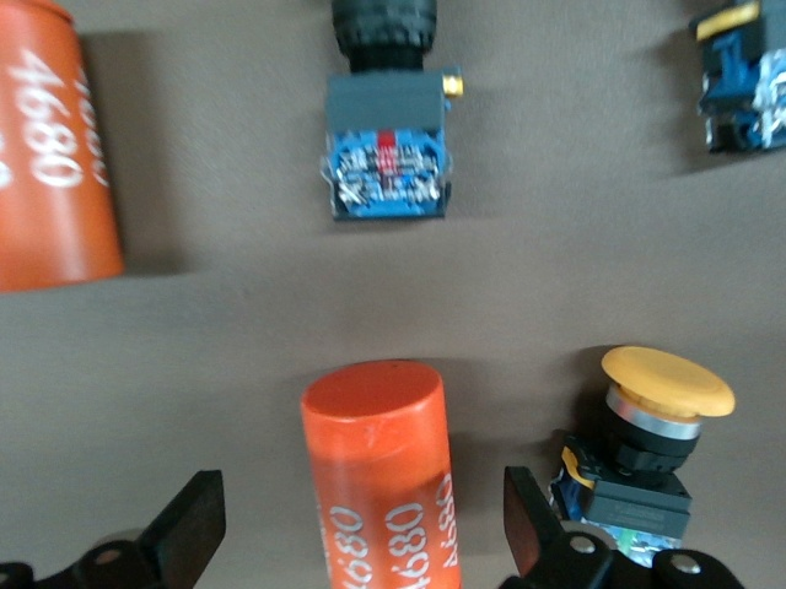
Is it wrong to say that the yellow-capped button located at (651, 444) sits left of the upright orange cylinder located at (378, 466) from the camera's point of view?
Yes
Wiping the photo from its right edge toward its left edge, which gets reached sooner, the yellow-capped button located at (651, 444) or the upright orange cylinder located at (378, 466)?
The yellow-capped button
